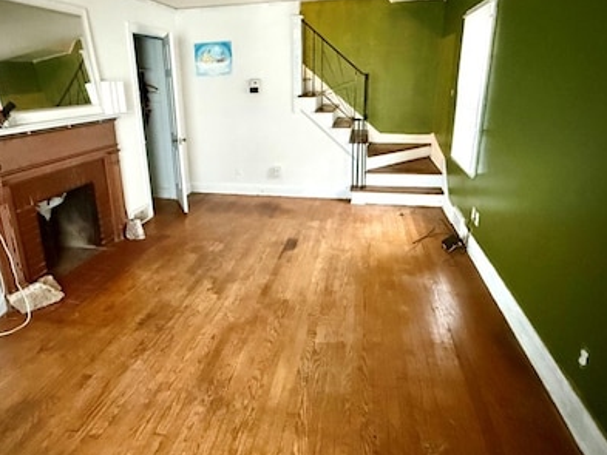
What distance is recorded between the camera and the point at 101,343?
2.35m

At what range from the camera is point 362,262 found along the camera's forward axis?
11.4ft

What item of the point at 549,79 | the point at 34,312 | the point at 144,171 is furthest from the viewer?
the point at 144,171

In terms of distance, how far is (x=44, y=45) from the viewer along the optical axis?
9.04ft

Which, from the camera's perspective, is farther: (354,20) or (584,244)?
(354,20)

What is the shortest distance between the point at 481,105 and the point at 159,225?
11.2ft

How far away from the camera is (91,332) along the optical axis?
245 centimetres

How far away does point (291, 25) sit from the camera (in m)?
4.53

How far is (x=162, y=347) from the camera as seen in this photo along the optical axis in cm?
234

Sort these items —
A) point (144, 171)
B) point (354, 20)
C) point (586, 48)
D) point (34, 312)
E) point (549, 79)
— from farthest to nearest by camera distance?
point (354, 20) → point (144, 171) → point (34, 312) → point (549, 79) → point (586, 48)

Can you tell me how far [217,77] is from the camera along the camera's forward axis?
488 centimetres

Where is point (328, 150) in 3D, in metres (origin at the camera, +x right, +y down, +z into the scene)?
(0.30, -1.05, 5.06)

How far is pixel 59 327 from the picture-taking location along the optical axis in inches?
97.3

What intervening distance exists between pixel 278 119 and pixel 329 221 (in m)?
1.59

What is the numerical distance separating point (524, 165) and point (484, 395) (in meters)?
1.38

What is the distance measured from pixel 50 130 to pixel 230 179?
9.06 ft

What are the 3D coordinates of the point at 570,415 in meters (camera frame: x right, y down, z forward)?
(1.19, 0.83, 1.94)

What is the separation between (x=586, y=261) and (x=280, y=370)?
5.15ft

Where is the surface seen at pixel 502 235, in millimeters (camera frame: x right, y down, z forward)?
(1376, 32, 2848)

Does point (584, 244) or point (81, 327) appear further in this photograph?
point (81, 327)

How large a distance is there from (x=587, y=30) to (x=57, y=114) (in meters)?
3.49

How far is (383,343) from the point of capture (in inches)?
97.0
